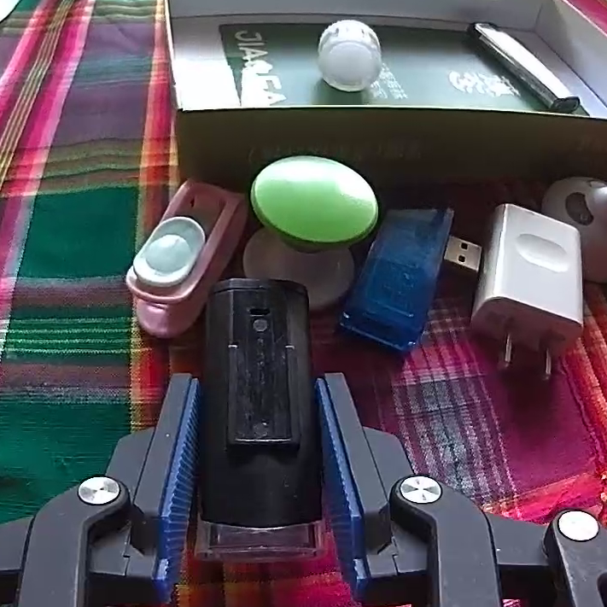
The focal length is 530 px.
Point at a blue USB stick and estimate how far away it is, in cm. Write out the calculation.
Position in the image: (399, 275)
Edge pixels: (365, 258), (437, 287)
Size in the image = √((437 - 365)² + (287 - 258)²) = 78 px
True size ≈ 2.2 cm
Depth = focal length × true size / size in the image = 530 × 2.2 / 78 = 14.9 cm
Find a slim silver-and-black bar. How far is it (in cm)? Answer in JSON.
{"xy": [521, 61], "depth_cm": 23.9}
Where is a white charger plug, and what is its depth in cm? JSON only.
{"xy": [528, 286], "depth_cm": 13.4}
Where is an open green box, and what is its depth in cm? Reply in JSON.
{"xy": [425, 128], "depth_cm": 16.0}
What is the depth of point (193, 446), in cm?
10.1
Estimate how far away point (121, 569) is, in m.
0.064
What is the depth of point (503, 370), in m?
0.138
